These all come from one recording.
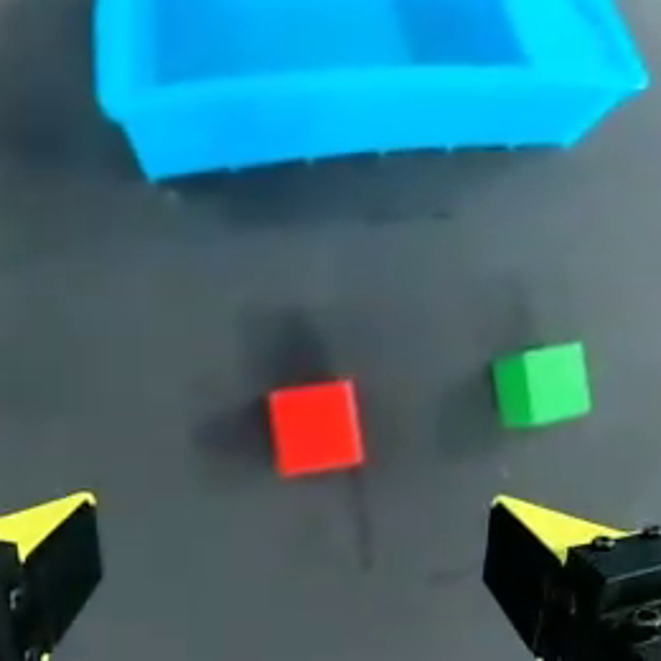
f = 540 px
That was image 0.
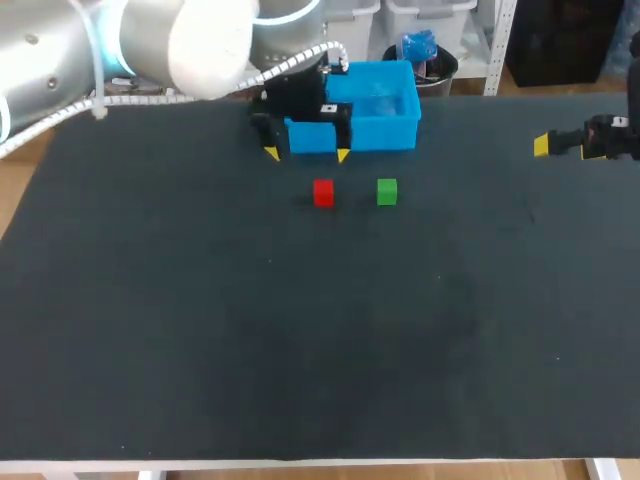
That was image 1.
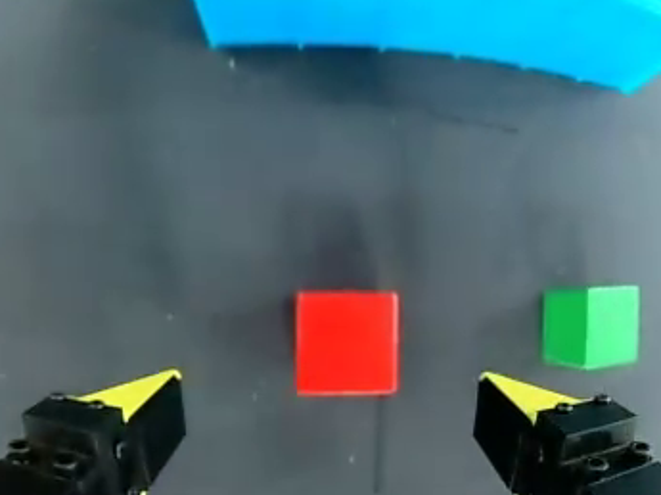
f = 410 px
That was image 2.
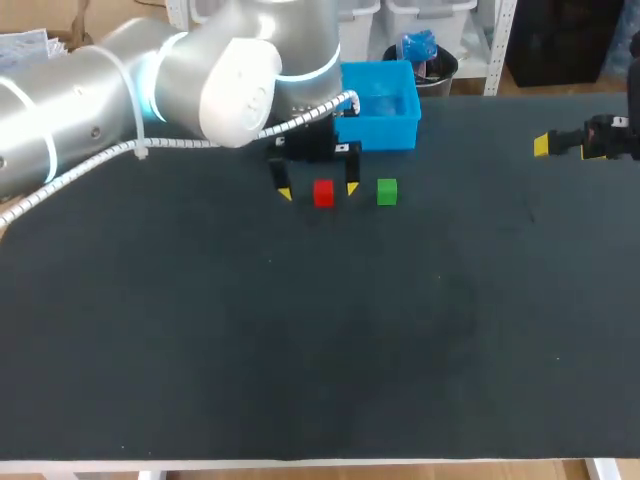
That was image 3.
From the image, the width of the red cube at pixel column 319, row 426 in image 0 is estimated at 0.032 meters.
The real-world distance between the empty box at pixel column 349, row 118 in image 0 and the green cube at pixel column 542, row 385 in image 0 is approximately 0.132 meters.
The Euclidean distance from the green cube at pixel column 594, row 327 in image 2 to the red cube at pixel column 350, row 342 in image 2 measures 0.089 meters.
